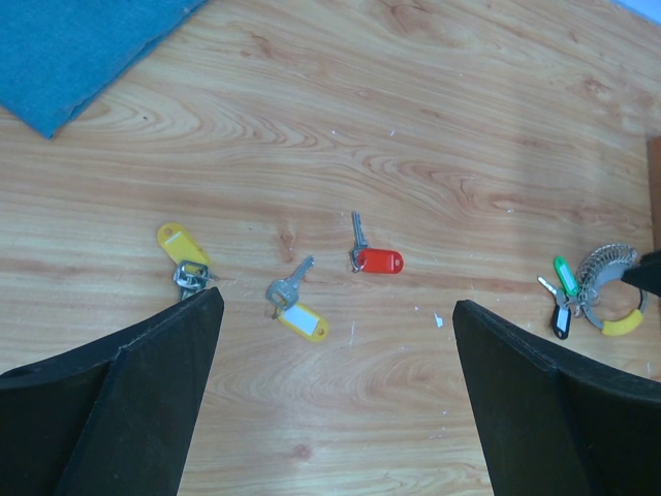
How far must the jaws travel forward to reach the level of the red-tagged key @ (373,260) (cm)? approx. 15.1 centimetres
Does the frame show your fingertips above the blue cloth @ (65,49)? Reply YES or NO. NO
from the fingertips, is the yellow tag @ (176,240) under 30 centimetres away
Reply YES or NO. YES
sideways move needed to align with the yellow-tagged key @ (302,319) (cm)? left 3.1 centimetres
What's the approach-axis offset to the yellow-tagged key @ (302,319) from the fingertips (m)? approx. 0.092 metres
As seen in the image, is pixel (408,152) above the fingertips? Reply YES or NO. YES
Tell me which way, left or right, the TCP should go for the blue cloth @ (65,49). left
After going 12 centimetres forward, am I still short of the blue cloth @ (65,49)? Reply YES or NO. YES
